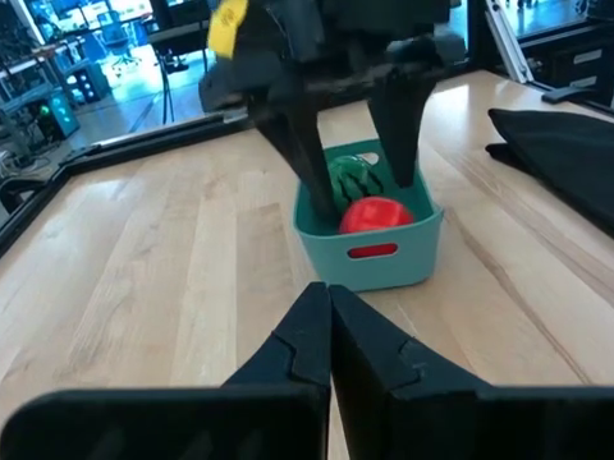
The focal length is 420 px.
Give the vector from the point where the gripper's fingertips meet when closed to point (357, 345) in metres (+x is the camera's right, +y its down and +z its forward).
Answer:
(0.003, 0.001, -0.035)

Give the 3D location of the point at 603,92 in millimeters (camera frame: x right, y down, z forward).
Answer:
(521, -243, 743)

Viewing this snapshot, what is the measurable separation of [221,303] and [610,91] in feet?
2.60

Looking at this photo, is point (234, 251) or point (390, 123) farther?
point (234, 251)

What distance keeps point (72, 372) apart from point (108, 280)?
0.12 m

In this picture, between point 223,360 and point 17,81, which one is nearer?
point 223,360

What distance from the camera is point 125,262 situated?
0.42 m

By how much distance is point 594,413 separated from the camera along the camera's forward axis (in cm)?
3.7

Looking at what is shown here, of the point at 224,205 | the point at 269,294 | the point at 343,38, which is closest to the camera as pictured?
the point at 343,38

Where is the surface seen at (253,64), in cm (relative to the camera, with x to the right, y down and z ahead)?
(-2.9, -8.8, 22.0)

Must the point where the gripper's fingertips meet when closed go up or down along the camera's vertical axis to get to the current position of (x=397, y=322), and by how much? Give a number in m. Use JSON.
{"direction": "down", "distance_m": 0.041}

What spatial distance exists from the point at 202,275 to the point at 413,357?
12.72 inches

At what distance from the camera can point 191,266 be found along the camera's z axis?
0.39 meters

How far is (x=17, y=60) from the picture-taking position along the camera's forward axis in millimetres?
3833

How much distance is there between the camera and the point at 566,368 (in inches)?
8.76

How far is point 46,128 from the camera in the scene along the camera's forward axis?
4077 millimetres

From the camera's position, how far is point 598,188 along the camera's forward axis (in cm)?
32.9

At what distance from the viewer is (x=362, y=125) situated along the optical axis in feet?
1.96

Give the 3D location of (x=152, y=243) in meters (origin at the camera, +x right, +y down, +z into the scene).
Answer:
(-0.166, 0.014, 0.439)

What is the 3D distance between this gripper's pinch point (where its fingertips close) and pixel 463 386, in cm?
5.5

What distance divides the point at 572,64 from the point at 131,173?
2.497 feet

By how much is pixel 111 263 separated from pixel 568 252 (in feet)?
1.33

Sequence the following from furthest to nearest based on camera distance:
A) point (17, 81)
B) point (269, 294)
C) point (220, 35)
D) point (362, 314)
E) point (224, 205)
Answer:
point (17, 81), point (224, 205), point (269, 294), point (220, 35), point (362, 314)

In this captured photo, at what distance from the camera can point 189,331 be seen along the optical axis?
1.017 feet

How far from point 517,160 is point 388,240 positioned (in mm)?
217

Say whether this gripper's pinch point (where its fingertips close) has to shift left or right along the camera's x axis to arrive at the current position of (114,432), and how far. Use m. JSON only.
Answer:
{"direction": "left", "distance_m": 0.023}

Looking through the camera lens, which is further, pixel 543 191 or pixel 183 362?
pixel 543 191
